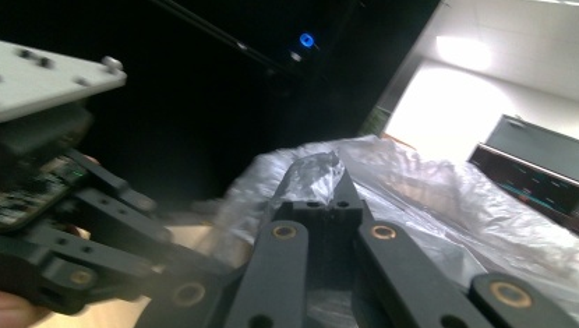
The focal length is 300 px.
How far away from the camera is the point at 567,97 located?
11.828 ft

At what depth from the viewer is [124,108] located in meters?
1.181

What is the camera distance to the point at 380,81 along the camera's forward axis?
149.7 cm

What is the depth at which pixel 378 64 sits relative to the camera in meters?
1.504

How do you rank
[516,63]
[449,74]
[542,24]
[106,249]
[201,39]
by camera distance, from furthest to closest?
1. [449,74]
2. [516,63]
3. [542,24]
4. [201,39]
5. [106,249]

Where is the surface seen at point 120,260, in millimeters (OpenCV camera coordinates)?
(-74, 42, 133)

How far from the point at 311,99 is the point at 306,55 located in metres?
0.262

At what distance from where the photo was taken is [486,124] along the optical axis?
408.5cm

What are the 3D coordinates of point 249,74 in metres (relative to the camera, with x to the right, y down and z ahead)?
(-0.202, -0.447, 1.520)

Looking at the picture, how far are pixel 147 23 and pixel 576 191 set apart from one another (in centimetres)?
202.0

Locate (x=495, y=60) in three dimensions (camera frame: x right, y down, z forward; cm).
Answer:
(257.3, -128.6, 374.6)

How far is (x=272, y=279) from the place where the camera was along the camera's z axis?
5.6 cm

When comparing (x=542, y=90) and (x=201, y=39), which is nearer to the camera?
(x=201, y=39)

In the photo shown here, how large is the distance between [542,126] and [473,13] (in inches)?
66.79

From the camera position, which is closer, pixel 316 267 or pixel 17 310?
pixel 316 267

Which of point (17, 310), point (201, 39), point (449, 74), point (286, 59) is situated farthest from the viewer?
point (449, 74)

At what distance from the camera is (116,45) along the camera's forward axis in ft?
3.481

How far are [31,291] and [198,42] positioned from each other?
1309 millimetres

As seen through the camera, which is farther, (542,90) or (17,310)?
(542,90)

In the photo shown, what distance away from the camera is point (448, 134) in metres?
4.353

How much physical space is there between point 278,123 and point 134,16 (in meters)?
0.894

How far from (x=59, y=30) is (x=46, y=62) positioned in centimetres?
109.3

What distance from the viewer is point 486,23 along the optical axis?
322.3cm
